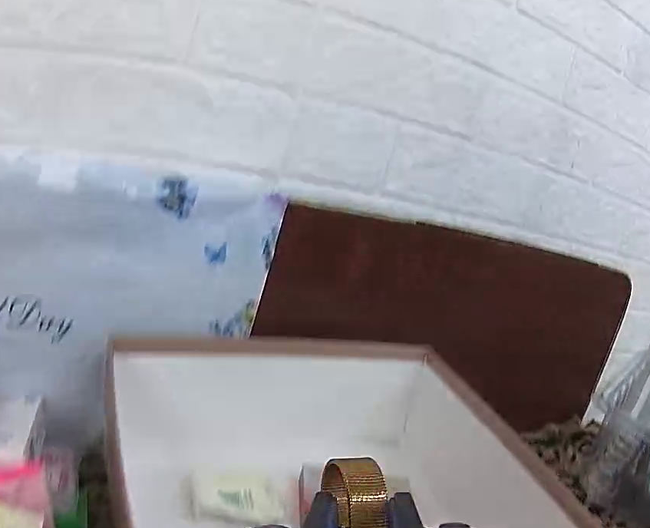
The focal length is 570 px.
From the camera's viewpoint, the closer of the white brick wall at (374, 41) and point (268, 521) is point (268, 521).
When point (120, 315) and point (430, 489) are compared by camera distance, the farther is point (430, 489).
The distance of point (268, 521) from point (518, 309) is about 0.352 m.
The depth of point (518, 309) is 0.598 m.
